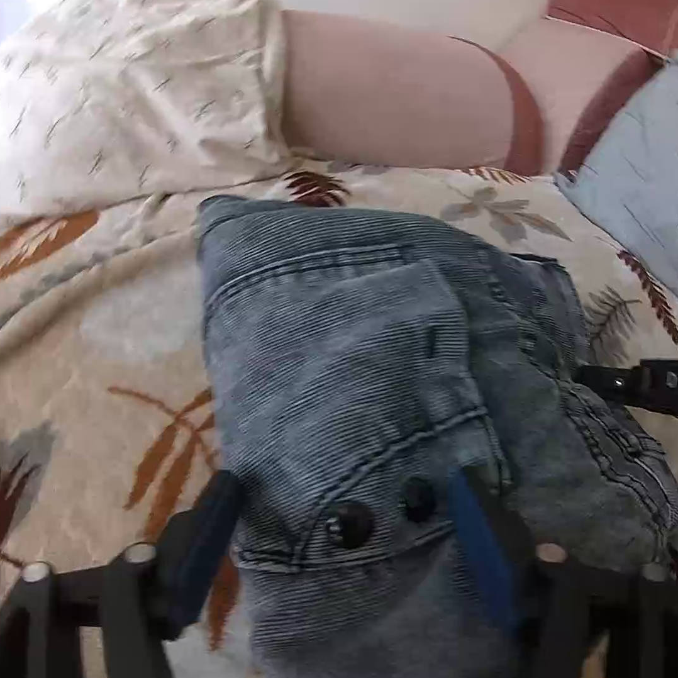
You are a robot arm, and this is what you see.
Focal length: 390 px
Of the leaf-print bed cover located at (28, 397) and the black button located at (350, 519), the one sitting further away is the leaf-print bed cover.
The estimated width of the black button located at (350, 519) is 1.4 cm.
